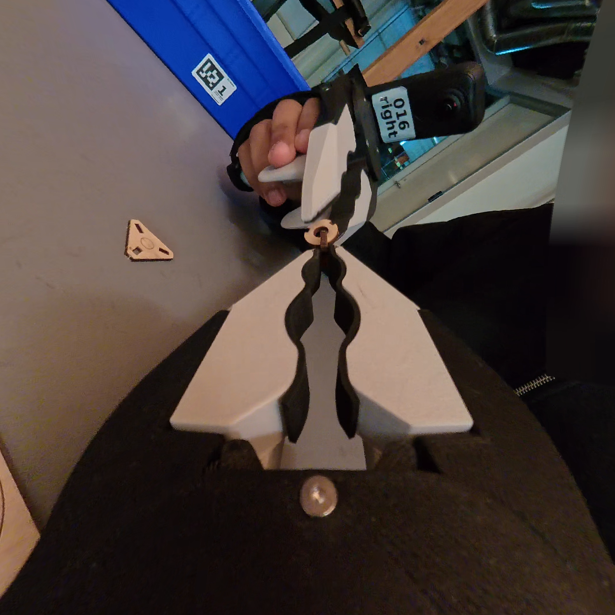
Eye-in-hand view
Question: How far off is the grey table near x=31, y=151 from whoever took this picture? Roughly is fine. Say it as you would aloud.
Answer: one hundred fifty-one millimetres

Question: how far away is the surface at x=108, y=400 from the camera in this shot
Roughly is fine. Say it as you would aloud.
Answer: one hundred twenty-eight millimetres

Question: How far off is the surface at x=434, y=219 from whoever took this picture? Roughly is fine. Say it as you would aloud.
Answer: two thousand nine hundred sixty-seven millimetres

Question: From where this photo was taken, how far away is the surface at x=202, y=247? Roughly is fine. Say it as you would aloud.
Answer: two hundred twenty-three millimetres

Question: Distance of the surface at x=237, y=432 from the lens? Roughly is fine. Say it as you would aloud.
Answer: sixty-seven millimetres

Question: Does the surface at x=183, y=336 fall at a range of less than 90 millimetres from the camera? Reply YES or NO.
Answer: NO

